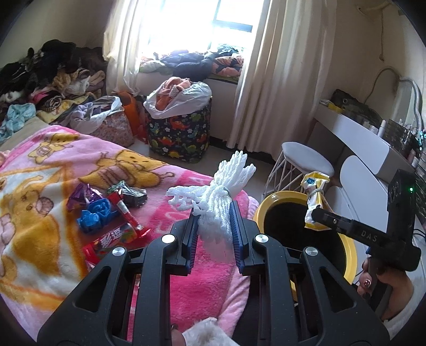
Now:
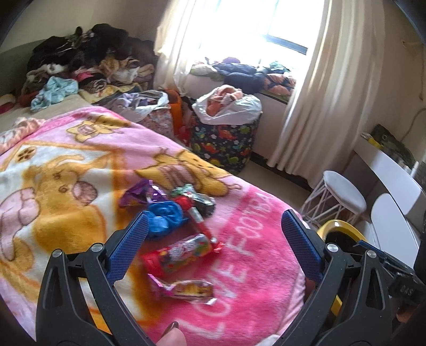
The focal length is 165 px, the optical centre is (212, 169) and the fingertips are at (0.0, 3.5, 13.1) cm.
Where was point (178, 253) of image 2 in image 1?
[107, 241]
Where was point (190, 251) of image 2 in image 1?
[117, 239]
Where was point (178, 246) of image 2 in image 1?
[108, 235]
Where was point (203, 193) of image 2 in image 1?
[135, 187]
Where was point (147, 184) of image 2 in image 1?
[84, 188]
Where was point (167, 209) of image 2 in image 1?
[100, 205]
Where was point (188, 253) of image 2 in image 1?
[115, 241]
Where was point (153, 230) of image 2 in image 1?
[87, 225]
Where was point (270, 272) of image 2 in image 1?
[200, 253]
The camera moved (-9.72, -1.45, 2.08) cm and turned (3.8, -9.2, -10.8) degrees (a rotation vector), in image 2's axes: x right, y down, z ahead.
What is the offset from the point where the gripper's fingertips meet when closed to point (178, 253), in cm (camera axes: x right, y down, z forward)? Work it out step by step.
In image 1: (107, 241)
Lens distortion: too large to triangulate
Depth ≈ 18.1 cm
Right of the camera ≈ -4.2 cm
Down from the camera ≈ 10.4 cm
Offset = (right, down, depth) - fingertips = (-4.2, 10.4, 18.1) - (0.0, 3.5, 13.1) = (-4.2, 6.9, 5.0) cm
Between the fingers? no
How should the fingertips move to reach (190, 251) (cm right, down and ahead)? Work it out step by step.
In image 1: (117, 239)
Lens distortion: too large to triangulate
Depth ≈ 18.9 cm
Right of the camera ≈ -2.8 cm
Down from the camera ≈ 10.5 cm
Offset = (right, down, depth) - fingertips = (-2.8, 10.5, 18.9) - (0.0, 3.5, 13.1) = (-2.8, 7.0, 5.8) cm
Between the fingers? no
